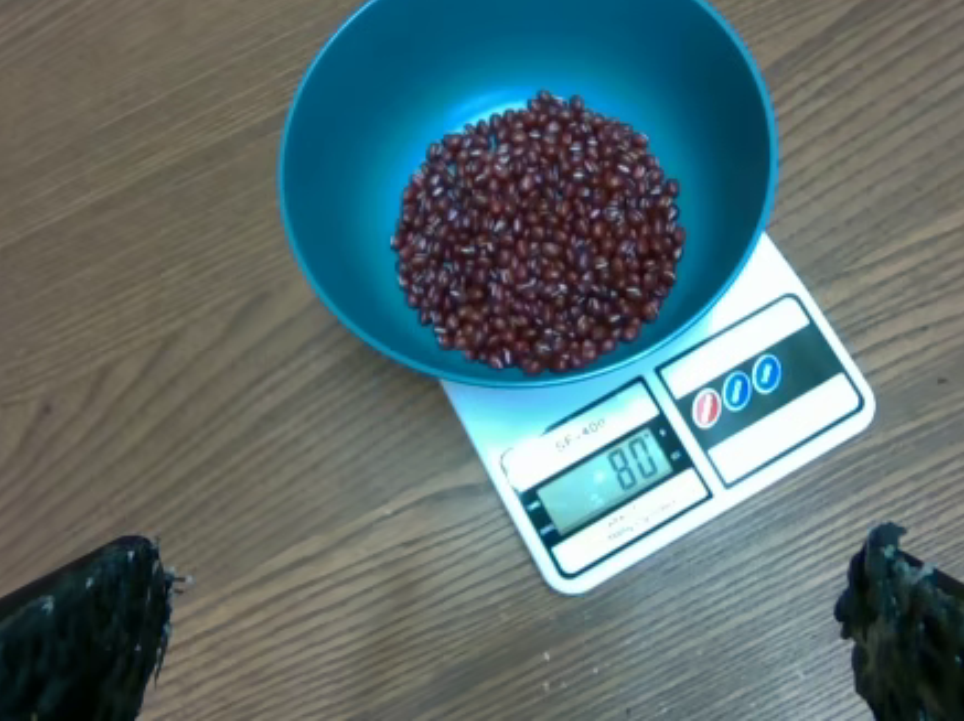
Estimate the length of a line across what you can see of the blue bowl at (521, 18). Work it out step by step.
True size ≈ 16.5 cm
Edge pixels: (279, 165), (775, 165)
Size in the image = 775 − 279 = 496 px
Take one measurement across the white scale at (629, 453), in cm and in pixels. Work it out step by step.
True size ≈ 15.1 cm
Edge pixels: (499, 495), (825, 323)
Size in the image = √((825 − 499)² + (495 − 323)²) = 369 px
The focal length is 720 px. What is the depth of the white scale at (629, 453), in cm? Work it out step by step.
Distance = focal length × true size / size in the image = 720 × 15.1 / 369 = 29.5 cm
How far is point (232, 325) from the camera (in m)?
0.34
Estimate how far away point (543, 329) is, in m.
0.27
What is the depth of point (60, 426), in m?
0.33
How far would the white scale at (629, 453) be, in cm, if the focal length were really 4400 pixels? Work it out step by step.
Distance = focal length × true size / size in the image = 4400 × 15.1 / 369 = 180.1 cm
